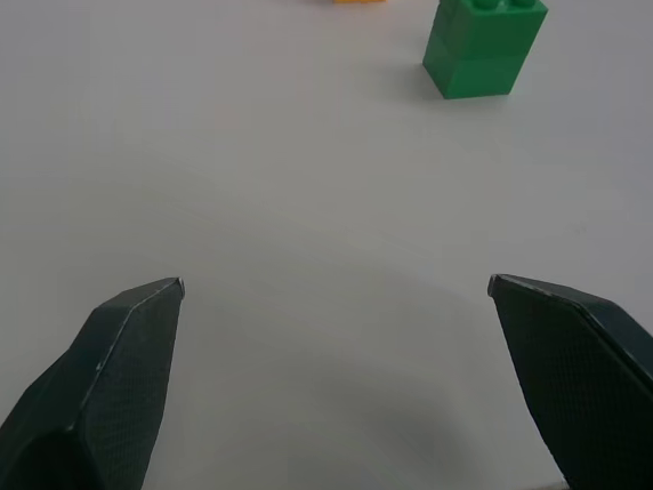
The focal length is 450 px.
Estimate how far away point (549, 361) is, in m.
0.077
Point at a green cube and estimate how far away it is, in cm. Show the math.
Location: (483, 38)
Endpoints: (431, 26), (527, 52)
Size in the image = sqrt((527 - 431)**2 + (52 - 26)**2) = 99 px
Real size ~ 3.9 cm
Depth = focal length * real size / size in the image = 450 * 3.9 / 99 = 17.7 cm
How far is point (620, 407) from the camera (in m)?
0.061
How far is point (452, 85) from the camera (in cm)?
17.8
